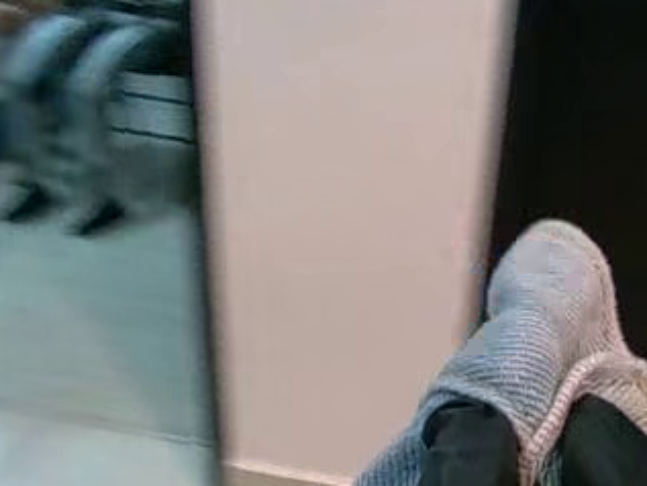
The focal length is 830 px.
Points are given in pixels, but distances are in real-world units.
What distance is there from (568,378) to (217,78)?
90.1 centimetres

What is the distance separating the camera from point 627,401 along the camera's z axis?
10.7cm

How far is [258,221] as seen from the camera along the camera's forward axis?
1.024 m

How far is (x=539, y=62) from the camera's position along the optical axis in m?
0.879

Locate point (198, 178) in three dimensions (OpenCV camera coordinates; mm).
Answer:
(-143, -74, 1027)

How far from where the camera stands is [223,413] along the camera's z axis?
1.166 metres

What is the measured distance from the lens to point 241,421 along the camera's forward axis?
3.821 feet

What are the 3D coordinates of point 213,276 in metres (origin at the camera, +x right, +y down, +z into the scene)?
(-0.136, 0.045, 1.079)

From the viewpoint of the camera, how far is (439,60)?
882 millimetres

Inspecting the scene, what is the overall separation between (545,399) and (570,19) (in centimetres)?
83.9

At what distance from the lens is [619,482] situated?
7.5 cm

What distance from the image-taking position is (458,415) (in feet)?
0.286

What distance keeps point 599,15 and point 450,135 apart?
19.8cm

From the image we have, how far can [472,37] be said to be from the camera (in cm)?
86.5

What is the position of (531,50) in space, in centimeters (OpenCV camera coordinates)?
(21.5, -19.8, 85.3)
